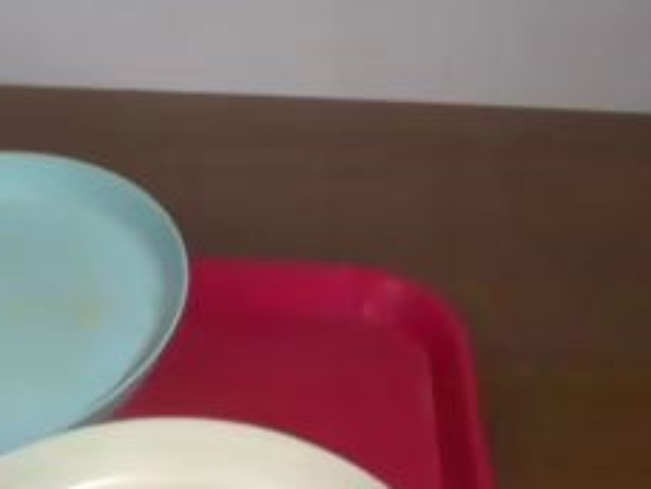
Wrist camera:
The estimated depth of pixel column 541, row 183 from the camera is 53.1cm.
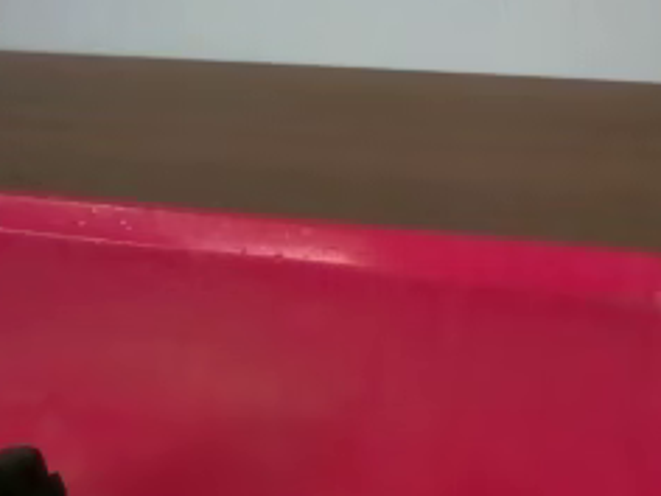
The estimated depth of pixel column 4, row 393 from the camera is 38.2cm.
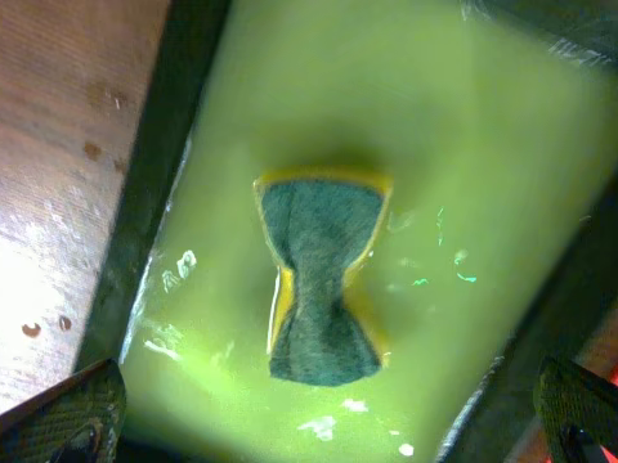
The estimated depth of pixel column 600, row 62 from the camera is 15.8cm.
